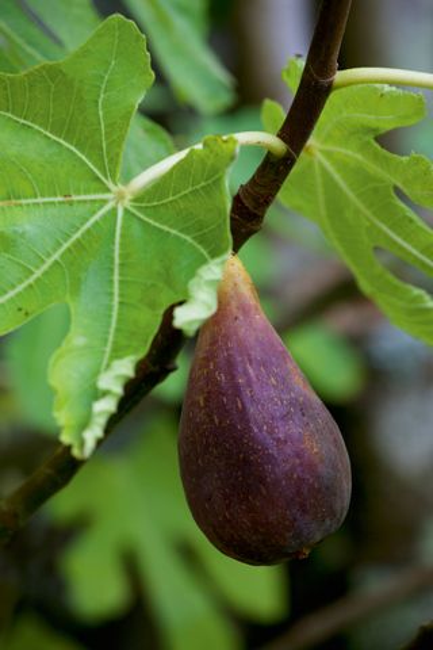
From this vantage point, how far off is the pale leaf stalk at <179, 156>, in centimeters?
34.5 cm
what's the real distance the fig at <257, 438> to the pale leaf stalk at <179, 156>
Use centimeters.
6.5 cm
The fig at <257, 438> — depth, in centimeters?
33.9 cm
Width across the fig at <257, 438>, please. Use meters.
0.035 m
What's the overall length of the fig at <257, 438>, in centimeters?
6.7 cm
